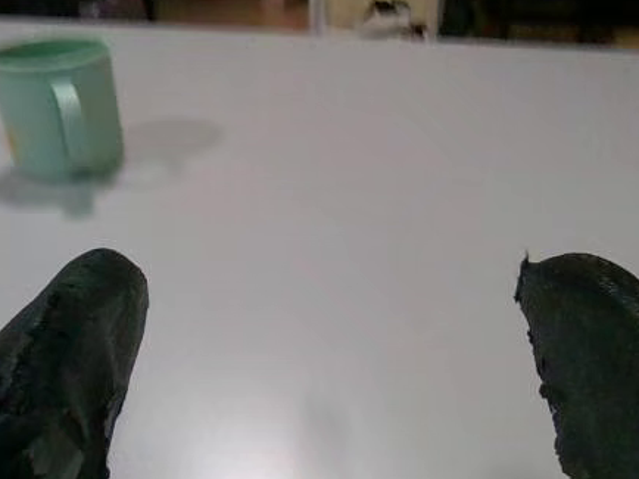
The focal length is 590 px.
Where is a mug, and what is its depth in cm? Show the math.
Pixel: (56, 106)
Edge pixels: (1, 118), (117, 99)
Apparent span = √((117 - 1)² + (118 - 99)²) = 118 px
Physical span ≈ 7.2 cm
Depth = focal length · physical span / apparent span = 590 · 7.2 / 118 = 36.0 cm
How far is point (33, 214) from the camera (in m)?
0.355
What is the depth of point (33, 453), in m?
0.061
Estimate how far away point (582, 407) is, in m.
0.082
